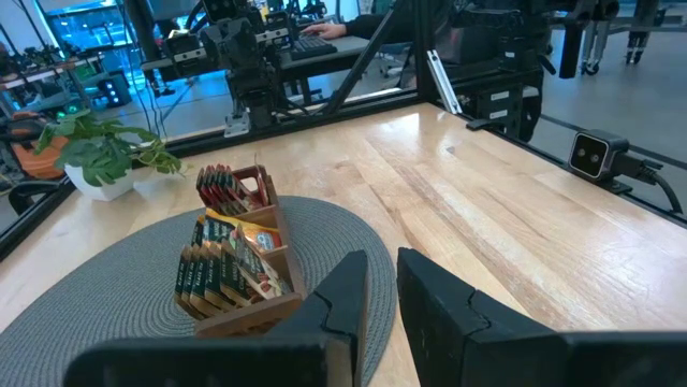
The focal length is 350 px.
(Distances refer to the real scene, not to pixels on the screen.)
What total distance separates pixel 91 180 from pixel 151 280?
243mm

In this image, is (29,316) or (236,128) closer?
(29,316)

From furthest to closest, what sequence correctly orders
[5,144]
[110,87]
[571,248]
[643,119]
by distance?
[110,87], [5,144], [643,119], [571,248]

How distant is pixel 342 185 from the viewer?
0.477m

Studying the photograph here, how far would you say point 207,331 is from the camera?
22.6 cm

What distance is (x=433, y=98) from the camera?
2.509 ft

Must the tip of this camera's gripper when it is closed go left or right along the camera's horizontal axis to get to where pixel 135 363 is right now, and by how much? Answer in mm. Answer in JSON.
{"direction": "left", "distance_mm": 32}

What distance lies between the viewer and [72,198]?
22.70 inches

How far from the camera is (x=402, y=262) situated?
0.316ft

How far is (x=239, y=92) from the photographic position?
686 millimetres

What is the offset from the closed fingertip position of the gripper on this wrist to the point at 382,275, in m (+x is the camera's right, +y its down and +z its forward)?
(0.023, 0.052, 0.206)

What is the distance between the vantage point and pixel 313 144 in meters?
0.626

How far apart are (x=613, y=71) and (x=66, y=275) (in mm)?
4015

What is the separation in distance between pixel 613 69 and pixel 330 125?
3.618m

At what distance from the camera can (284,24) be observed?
0.541 meters

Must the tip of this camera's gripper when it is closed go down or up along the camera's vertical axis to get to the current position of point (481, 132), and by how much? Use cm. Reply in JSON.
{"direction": "up", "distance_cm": 12.3}

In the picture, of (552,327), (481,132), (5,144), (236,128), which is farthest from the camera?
(5,144)

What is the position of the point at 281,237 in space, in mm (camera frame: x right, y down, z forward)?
(-57, 35, 305)

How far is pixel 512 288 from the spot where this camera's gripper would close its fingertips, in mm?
219

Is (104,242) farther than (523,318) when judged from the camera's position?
Yes

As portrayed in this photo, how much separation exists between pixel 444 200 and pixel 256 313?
261 mm

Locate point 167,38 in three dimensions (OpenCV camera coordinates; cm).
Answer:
(-26.0, -23.1, 50.1)

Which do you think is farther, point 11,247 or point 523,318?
point 11,247

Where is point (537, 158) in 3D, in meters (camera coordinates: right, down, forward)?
(0.256, -0.052, 0.463)

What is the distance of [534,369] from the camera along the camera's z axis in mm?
41

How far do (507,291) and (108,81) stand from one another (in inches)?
168.39

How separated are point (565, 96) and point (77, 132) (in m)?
3.188
